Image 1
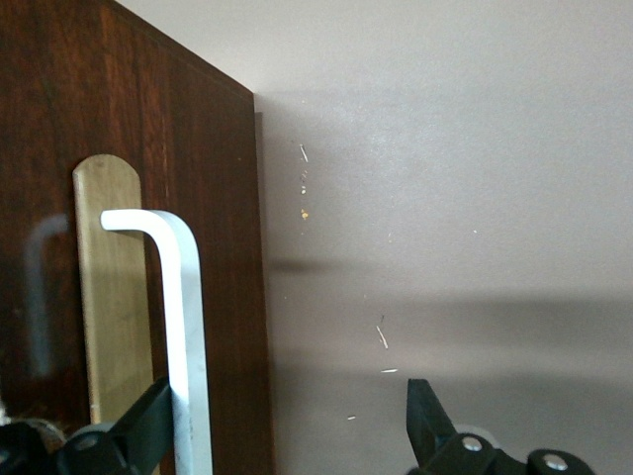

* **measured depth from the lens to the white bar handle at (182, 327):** 13.1 cm
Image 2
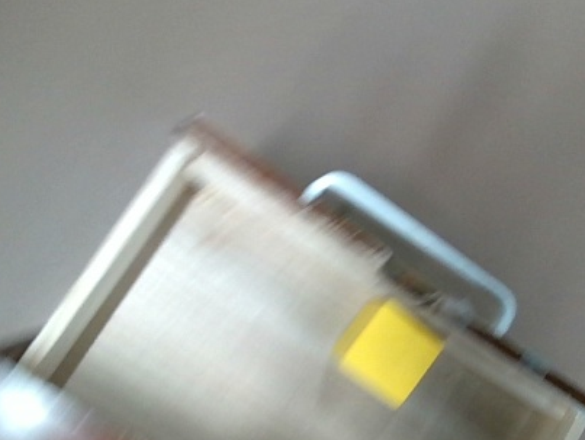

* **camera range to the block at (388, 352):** 35.7 cm
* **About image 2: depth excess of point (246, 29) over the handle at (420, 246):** 14.8 cm
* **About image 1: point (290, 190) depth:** 28.3 cm
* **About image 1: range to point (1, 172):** 11.6 cm
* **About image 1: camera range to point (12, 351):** 11.6 cm
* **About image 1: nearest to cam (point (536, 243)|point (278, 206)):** point (536, 243)
